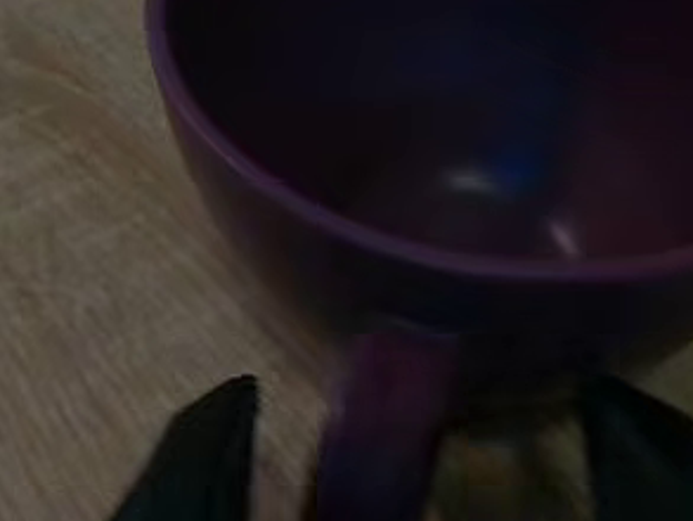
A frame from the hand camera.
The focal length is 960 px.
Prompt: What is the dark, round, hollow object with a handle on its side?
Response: A purple cup

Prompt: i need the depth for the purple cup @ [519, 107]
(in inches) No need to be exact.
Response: 7

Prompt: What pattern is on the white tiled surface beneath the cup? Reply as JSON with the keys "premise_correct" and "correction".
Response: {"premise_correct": false, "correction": "The surface is not white tile; it is brownish and looks like wood grain."}

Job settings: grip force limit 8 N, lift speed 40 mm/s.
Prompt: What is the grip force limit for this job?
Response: The grip force limit is 8 N.

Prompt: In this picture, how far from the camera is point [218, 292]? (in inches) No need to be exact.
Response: 7

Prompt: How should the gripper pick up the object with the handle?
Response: Close the fingers gently around the handle and keep it level while lifting.

